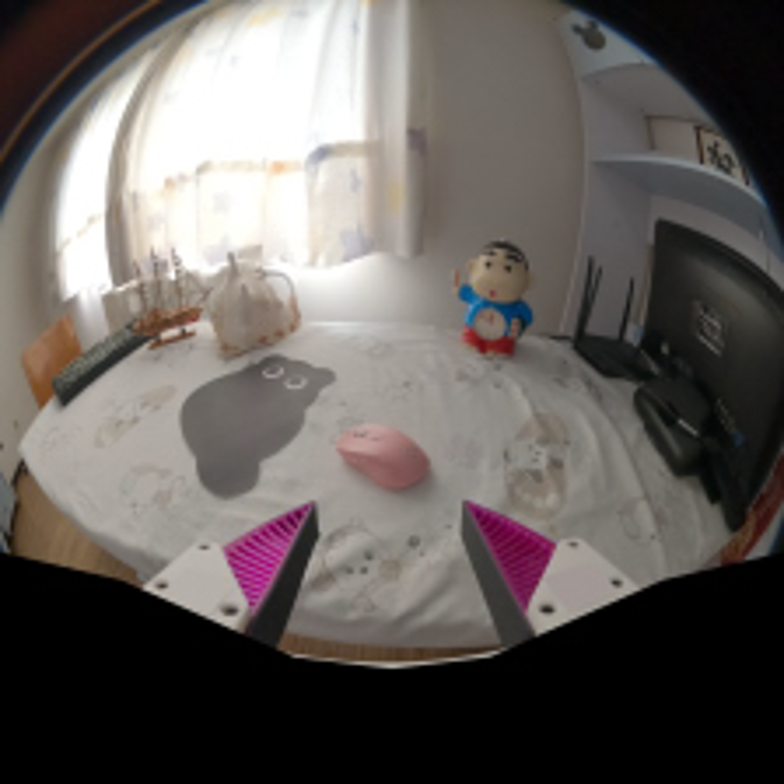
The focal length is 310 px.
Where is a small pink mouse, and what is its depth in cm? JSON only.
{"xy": [386, 456], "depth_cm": 32.3}
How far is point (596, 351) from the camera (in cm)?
57.7
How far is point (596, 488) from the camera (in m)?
0.32
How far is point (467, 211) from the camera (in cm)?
73.2
